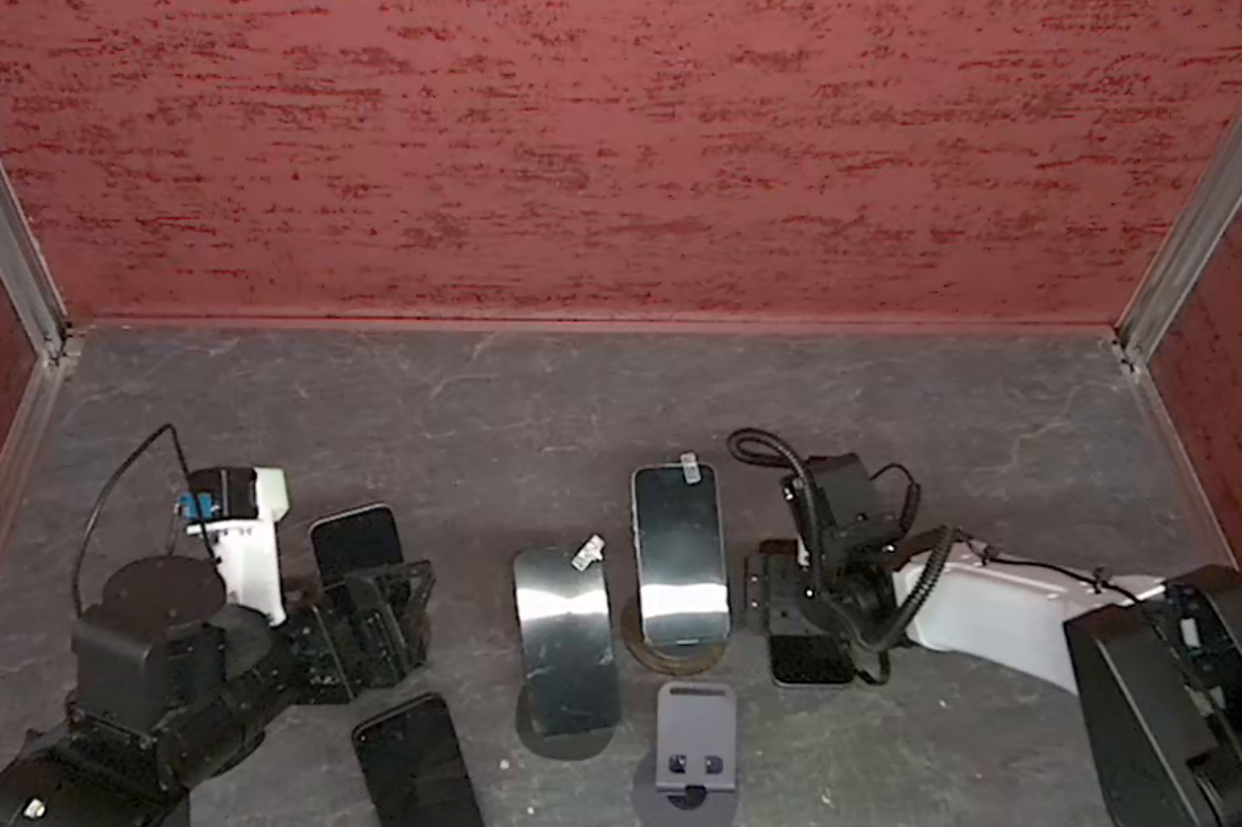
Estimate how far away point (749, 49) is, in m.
0.998
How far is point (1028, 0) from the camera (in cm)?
96.8
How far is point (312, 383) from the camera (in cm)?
119.1
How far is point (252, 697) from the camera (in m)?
0.613
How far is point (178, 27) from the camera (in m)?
0.989
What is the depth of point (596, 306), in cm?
125.3
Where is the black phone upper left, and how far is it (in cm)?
(347, 548), 91.2 cm
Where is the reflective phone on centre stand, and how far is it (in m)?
(569, 706), 0.885 m
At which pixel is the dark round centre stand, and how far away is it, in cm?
(571, 747), 92.4 cm
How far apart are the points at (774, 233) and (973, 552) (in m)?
0.559
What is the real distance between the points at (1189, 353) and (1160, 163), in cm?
21.5
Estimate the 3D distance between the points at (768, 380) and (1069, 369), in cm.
31.9
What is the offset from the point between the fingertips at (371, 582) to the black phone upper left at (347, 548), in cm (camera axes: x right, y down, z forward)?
-4.5, -0.5, 17.1
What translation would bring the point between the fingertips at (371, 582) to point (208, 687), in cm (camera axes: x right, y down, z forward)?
-5.3, 3.0, -17.7
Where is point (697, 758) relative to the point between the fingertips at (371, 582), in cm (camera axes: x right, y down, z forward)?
22.7, 14.7, 11.6
